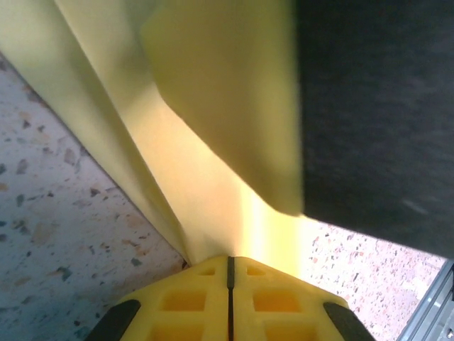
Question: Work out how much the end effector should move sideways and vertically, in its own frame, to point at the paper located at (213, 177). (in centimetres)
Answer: Left 0.6cm / up 3.2cm.

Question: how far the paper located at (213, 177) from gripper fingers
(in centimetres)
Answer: 3.3cm.

